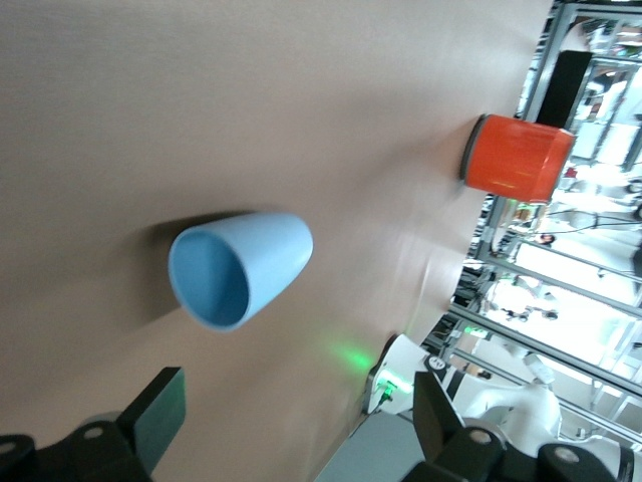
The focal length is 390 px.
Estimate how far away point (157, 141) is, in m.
0.250
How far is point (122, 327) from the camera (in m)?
0.277
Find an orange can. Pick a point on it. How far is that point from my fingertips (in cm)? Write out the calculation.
Where the fingertips would meet: pixel (299, 392), depth: about 16.4 cm
Orange can: pixel (516, 158), depth: about 82.4 cm
Forward = object depth - fingertip depth = 82.4 - 16.4 = 66.0 cm
Right of the fingertips: about 42.0 cm
Down from the fingertips: about -24.8 cm
Straight-line distance = sqrt(forward^2 + right^2 + down^2) = sqrt(66.0^2 + 42.0^2 + (-24.8)^2) = 82.1 cm
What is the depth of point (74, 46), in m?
0.194
